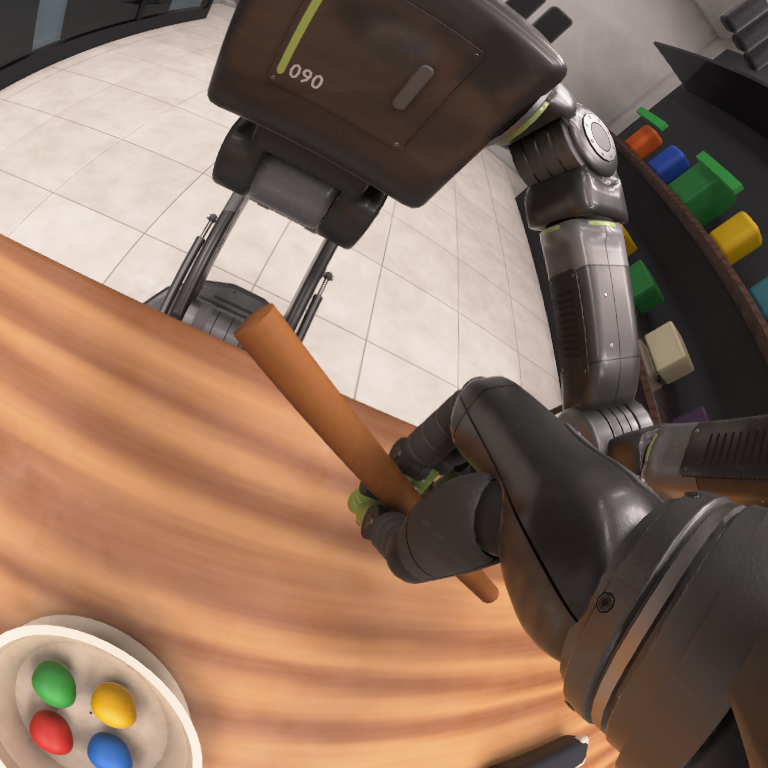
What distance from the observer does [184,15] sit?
6.261ft

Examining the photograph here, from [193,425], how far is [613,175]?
1.578 ft

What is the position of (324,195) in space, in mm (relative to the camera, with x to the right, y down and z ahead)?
(-81, -256, 460)

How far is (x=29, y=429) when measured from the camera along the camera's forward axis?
0.635 ft

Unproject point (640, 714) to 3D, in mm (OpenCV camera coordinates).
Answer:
(41, 52, 32)

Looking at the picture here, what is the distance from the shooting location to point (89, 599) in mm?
175

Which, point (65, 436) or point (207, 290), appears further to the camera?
point (207, 290)

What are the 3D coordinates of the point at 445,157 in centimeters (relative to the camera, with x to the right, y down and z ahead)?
(6.1, -22.5, 32.1)

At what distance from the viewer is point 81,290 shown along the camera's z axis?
0.843 ft

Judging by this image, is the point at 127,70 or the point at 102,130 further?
the point at 127,70

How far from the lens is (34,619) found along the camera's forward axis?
0.140 meters

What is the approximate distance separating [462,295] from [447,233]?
56.3 centimetres

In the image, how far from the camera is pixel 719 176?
139.5 cm

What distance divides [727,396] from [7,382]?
2.800 meters

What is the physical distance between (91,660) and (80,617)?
33mm

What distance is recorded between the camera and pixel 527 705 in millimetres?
321

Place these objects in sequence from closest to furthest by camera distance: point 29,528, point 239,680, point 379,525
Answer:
1. point 379,525
2. point 29,528
3. point 239,680

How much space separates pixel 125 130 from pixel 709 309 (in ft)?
12.077

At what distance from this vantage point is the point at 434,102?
0.268 m

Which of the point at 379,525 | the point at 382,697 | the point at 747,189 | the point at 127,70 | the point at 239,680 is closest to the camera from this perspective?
the point at 379,525

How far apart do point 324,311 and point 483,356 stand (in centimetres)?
92.2

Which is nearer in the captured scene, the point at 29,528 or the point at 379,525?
the point at 379,525

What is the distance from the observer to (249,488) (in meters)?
0.285
